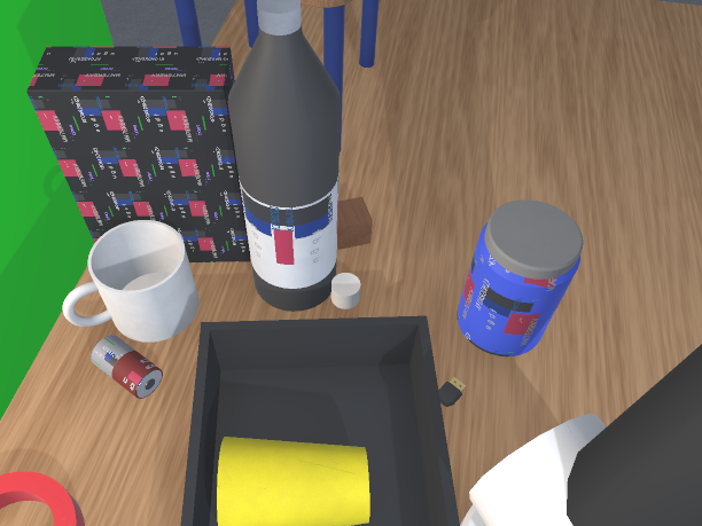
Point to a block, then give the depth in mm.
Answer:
[353,224], 676 mm

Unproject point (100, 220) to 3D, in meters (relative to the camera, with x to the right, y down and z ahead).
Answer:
(-0.252, -0.042, 0.625)

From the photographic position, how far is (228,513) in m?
0.447

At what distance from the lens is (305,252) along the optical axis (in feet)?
1.893

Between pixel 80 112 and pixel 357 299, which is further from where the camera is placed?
pixel 357 299

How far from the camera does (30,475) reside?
0.507 meters

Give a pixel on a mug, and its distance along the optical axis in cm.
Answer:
(139, 267), 65.4 cm

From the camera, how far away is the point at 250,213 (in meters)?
0.554

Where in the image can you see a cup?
(288, 488)

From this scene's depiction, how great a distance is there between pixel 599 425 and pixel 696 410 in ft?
0.373

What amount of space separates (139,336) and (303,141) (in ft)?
0.897

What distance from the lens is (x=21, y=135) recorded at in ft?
3.520

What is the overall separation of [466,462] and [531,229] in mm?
212

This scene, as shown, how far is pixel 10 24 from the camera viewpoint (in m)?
1.006

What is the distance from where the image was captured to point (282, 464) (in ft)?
1.526

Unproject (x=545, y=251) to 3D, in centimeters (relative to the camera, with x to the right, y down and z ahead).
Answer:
(16.1, -0.9, 52.6)

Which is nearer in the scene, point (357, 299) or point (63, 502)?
point (63, 502)

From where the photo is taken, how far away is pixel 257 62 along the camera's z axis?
45.2 centimetres

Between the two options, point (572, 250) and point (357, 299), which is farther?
point (357, 299)

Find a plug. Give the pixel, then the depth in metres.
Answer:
(451, 392), 0.586 metres

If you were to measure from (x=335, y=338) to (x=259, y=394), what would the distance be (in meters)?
0.092
